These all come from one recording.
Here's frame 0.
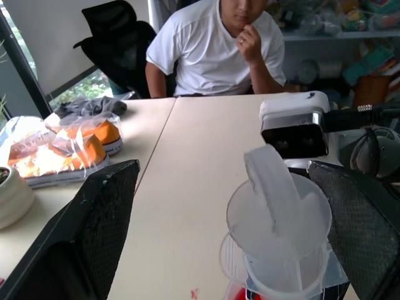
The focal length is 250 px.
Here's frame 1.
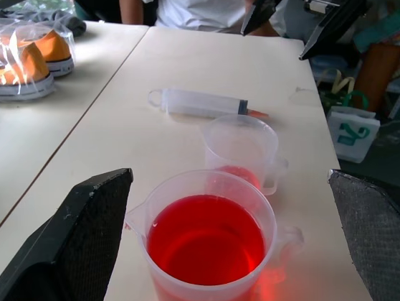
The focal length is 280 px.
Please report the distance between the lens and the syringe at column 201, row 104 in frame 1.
The syringe at column 201, row 104 in frame 1 sits about 17.2 in away.
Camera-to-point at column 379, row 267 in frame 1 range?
Close to 2.7 in.
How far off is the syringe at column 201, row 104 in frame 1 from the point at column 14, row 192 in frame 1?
Around 10.7 in, point to point.
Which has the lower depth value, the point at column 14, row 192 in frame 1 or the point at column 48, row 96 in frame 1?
That's the point at column 14, row 192 in frame 1.
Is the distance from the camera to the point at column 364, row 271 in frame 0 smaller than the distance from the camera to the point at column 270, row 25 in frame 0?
yes
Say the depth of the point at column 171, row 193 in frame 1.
8.6 in.
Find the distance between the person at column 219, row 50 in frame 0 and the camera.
Roughly 37.7 in from the viewpoint.
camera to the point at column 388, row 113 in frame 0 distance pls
Somewhere near 6.0 in.
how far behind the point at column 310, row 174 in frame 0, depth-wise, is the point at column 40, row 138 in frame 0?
About 15.4 in.
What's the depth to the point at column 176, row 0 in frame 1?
37.9 in or so.
